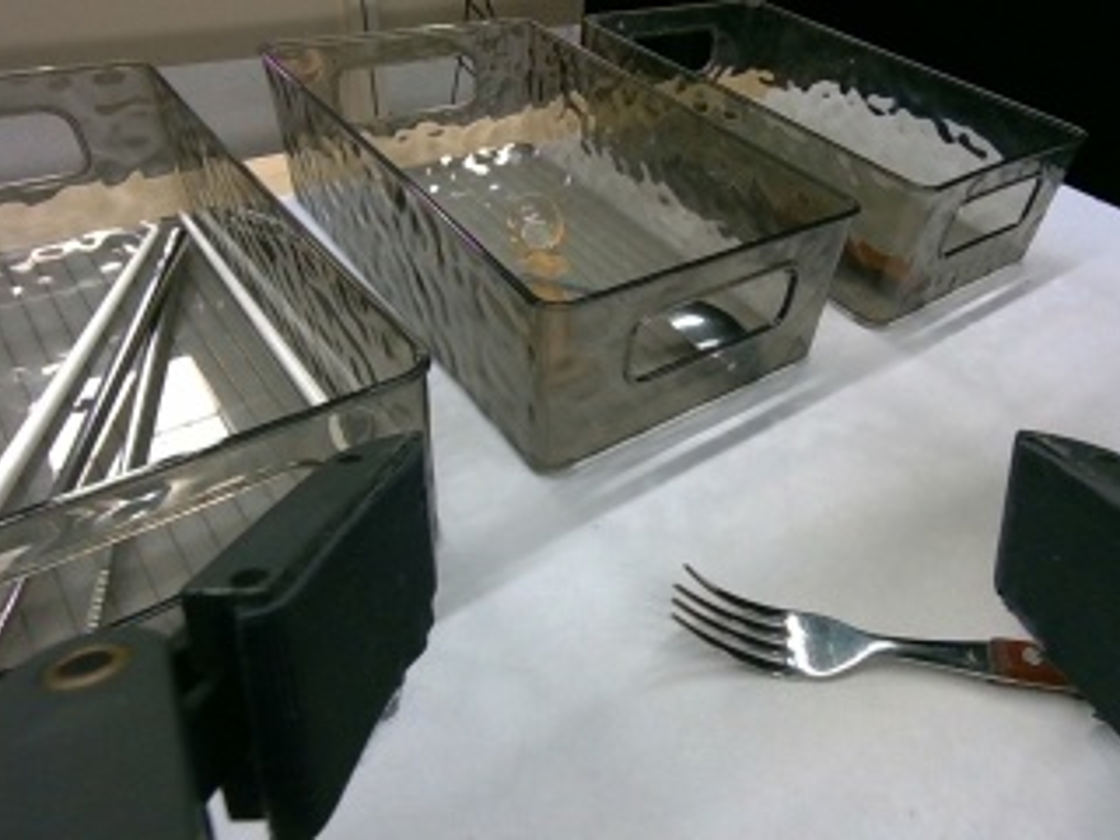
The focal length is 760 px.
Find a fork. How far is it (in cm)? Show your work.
Pixel: (792, 638)
Endpoints: (672, 606), (1058, 692)
Apparent size = sqrt((1058 - 672)^2 + (692 - 606)^2) = 395 px
Actual size: about 12.4 cm
Depth = focal length * actual size / apparent size = 760 * 12.4 / 395 = 23.9 cm
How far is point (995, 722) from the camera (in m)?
0.227
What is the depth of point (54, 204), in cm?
34.7
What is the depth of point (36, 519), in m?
0.153
